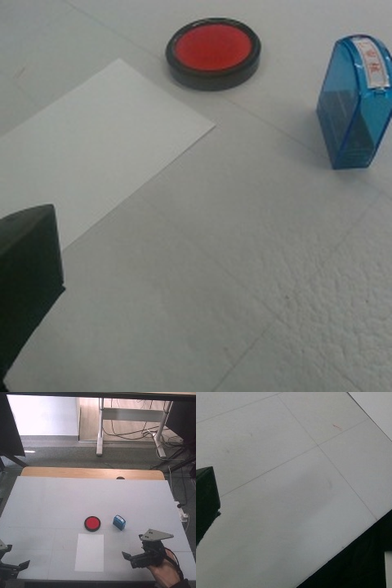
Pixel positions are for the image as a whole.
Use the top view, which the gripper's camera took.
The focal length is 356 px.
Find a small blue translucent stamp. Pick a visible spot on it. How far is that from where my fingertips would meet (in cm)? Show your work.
Where the fingertips would meet: pixel (229, 216), depth ~ 11.2 cm
Small blue translucent stamp: pixel (355, 101), depth ~ 16.9 cm
Ahead = object depth - fingertip depth = 16.9 - 11.2 = 5.7 cm
Right of the fingertips ~ 6.5 cm
Down from the fingertips ~ -5.1 cm
Straight-line distance = sqrt(ahead**2 + right**2 + down**2) = sqrt(5.7**2 + 6.5**2 + (-5.1)**2) = 10.0 cm
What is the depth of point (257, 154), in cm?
21.7
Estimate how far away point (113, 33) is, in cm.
29.8
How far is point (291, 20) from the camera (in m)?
0.287
